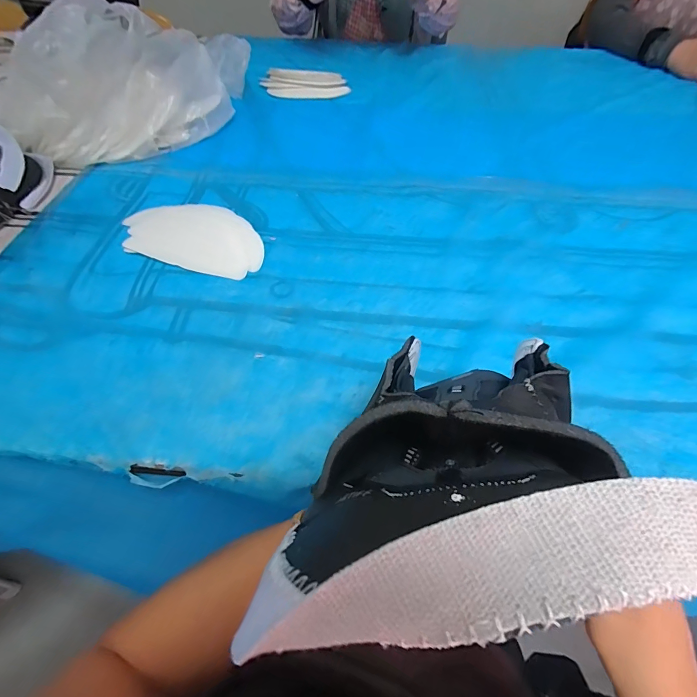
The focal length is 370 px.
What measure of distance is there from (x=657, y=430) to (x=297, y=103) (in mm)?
846

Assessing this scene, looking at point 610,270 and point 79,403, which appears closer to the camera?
point 79,403

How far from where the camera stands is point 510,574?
0.09m

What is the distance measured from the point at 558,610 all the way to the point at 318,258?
0.47 meters

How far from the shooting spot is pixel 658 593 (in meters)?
0.08

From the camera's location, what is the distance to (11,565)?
3.083 ft

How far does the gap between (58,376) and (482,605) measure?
45.0 cm

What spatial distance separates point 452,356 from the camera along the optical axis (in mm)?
407

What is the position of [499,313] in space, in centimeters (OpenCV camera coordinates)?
(17.9, -4.1, 44.2)

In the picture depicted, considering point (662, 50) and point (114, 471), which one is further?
point (662, 50)

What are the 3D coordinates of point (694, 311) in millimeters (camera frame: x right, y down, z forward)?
(412, -44, 447)

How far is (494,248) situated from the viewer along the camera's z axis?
510 mm

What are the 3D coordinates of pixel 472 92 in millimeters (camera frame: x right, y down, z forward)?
(272, -560, 820)

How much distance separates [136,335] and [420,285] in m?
0.35

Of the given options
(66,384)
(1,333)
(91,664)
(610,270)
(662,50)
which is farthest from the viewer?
(662,50)

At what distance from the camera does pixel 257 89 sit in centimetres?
83.1

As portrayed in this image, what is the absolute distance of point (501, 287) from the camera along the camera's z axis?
46.7 cm

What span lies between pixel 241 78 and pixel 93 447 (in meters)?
0.78

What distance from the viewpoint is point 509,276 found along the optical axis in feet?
1.56

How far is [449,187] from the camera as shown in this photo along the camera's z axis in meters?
0.61

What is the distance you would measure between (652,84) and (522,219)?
71.3 cm

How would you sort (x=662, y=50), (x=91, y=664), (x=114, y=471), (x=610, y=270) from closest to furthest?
(x=91, y=664) → (x=114, y=471) → (x=610, y=270) → (x=662, y=50)
